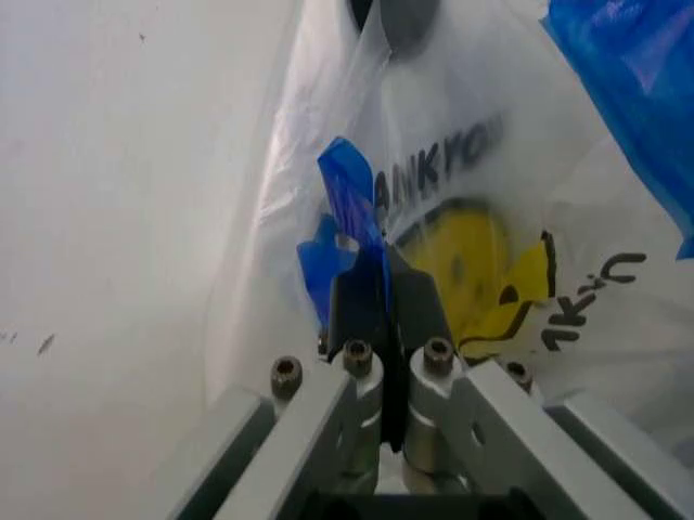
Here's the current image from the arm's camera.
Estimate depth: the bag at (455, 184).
around 235 mm
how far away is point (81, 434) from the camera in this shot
around 232 mm
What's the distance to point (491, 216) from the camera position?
around 254 mm
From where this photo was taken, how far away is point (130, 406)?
around 237 mm
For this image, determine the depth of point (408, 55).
around 204 mm
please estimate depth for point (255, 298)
around 205 mm
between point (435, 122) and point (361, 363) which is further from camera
point (435, 122)
